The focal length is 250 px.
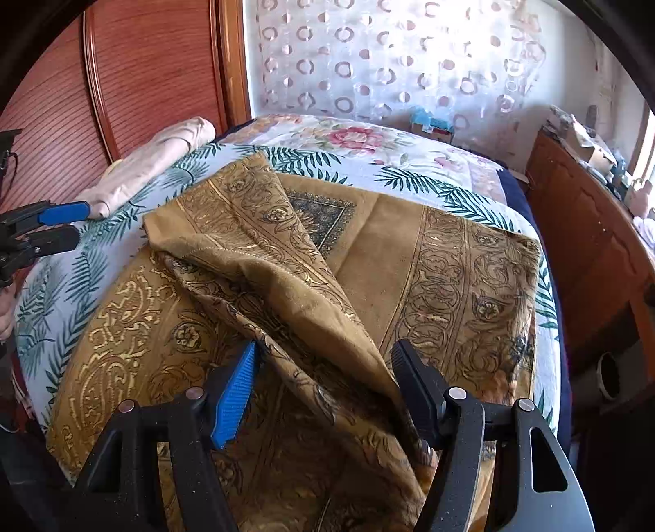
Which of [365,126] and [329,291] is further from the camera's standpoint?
[365,126]

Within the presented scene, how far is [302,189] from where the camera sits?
250mm

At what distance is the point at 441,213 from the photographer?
21.4cm

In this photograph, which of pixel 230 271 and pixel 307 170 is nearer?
pixel 230 271

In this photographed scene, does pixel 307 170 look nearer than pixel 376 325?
No

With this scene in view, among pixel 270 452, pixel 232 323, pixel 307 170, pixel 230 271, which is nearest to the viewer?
pixel 270 452

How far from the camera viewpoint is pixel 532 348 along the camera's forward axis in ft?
0.449

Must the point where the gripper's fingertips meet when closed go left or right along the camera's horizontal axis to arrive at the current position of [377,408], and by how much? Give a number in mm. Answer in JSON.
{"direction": "right", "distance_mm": 20}

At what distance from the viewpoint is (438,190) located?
26.9cm

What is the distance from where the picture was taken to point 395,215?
0.708 ft

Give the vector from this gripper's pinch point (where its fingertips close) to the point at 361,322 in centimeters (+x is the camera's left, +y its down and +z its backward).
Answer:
(-1.8, -1.2, -1.1)

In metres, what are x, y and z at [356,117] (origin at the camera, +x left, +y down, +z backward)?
(-0.242, -1.299, -1.737)

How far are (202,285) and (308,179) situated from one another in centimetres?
16.7

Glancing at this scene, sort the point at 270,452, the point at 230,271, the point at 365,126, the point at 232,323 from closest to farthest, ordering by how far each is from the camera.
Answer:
the point at 270,452 → the point at 232,323 → the point at 230,271 → the point at 365,126

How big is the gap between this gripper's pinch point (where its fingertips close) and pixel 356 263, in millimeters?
72

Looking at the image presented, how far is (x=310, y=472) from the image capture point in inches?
3.65

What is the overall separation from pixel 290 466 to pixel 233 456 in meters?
0.029

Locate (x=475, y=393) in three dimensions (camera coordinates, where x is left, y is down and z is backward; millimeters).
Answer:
(-84, 65, -114)

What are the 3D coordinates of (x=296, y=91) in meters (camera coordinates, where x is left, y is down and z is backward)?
(0.254, -1.582, -1.702)

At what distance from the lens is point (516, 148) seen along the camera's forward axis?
53.02 inches

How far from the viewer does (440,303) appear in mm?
153

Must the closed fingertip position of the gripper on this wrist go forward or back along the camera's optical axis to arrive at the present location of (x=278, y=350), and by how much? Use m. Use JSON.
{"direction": "back", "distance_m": 0.022}

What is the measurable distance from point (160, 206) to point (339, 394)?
22.9 cm

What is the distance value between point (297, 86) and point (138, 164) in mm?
1977

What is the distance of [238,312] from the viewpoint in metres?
0.130

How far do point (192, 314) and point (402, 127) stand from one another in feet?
6.749

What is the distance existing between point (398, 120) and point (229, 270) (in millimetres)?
2024
